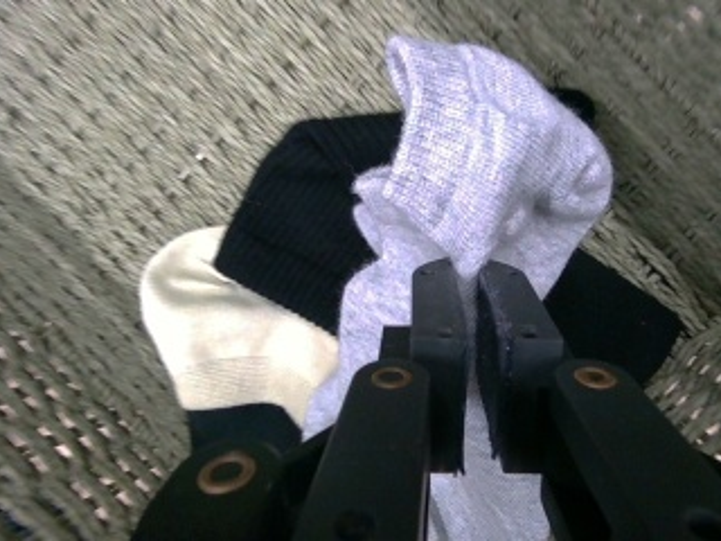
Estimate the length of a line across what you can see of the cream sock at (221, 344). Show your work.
True size ≈ 4.6 cm
Endpoints: (175, 391), (265, 300)
Apparent size = √((265 - 175)² + (391 - 300)²) = 128 px
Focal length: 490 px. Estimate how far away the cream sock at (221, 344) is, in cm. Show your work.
Depth = focal length × true size / apparent size = 490 × 4.6 / 128 = 17.6 cm
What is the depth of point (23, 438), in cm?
17.2
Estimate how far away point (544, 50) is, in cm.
18.0
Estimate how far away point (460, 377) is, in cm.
8.0
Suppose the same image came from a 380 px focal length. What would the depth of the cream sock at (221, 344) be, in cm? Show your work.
Depth = focal length × true size / apparent size = 380 × 4.6 / 128 = 13.7 cm
